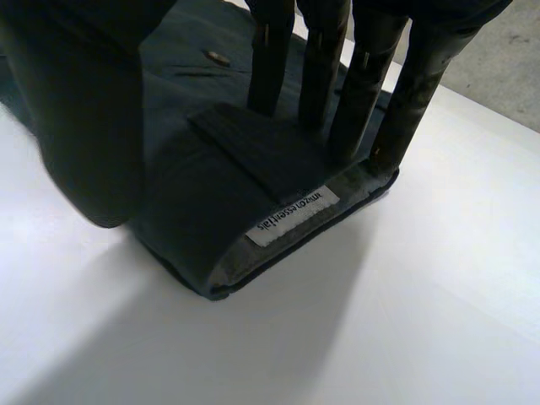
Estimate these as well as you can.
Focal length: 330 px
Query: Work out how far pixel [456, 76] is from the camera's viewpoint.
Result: 58.9cm
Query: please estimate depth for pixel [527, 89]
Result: 55.3cm
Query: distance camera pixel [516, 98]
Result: 56.5cm
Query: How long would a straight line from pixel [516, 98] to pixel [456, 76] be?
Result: 10.5cm
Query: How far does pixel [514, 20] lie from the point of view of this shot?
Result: 52.2cm
